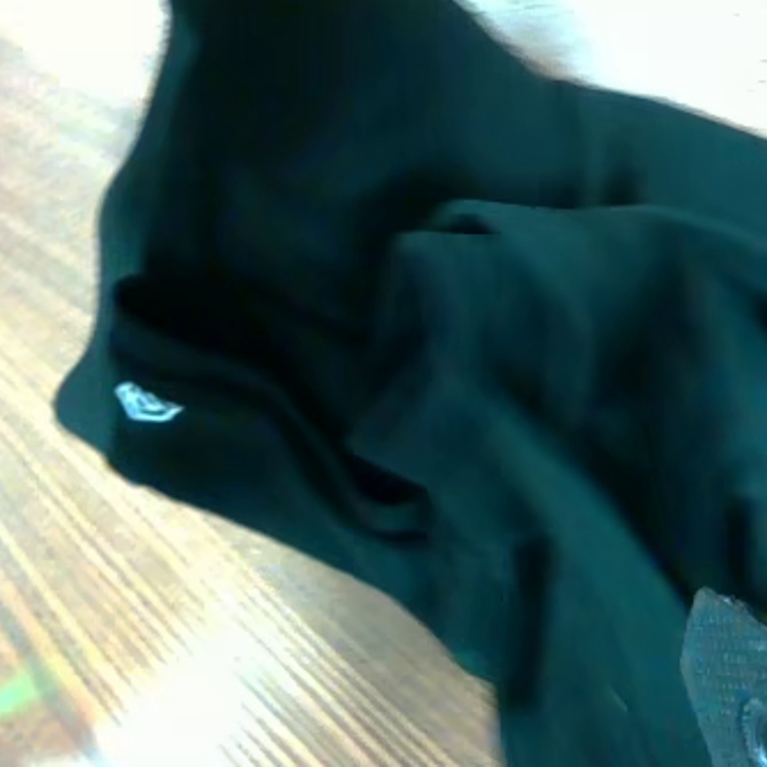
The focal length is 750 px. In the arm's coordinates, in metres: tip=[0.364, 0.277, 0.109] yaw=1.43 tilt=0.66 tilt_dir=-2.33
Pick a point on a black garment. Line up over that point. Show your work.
Black garment: pixel (653, 400)
Going straight down, the gripper lands at: (592, 460)
Offset right in the picture: about 0.018 m
Offset up in the picture: about 0.019 m
Picture right, in the arm's axes = (cos(yaw), sin(yaw)) = (cos(1.43), sin(1.43)) = (0.140, 0.990)
Picture up, in the arm's axes = (-sin(yaw), cos(yaw)) = (-0.990, 0.140)
Move = offset right * picture right + offset up * picture up = 0.018 * (0.140, 0.990) + 0.019 * (-0.990, 0.140) = (-0.016, 0.020) m
New position = tip + move = (0.364, 0.277) + (-0.016, 0.020) = (0.348, 0.297) m
Distance to move = sqrt((-0.016)^2 + 0.020^2) = 0.026 m
Lined up before the move (within 0.02 m)? 0.026 >= 0.02, so no
